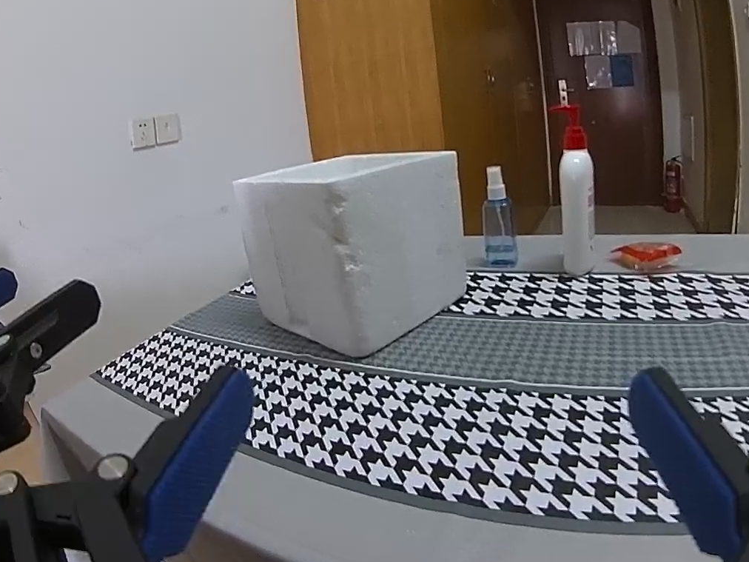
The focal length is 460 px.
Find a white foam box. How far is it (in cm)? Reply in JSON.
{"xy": [354, 244], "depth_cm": 37.0}
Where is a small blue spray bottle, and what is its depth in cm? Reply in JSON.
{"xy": [498, 211], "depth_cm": 57.3}
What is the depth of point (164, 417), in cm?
31.2
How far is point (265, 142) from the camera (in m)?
1.56
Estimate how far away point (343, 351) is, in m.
0.40
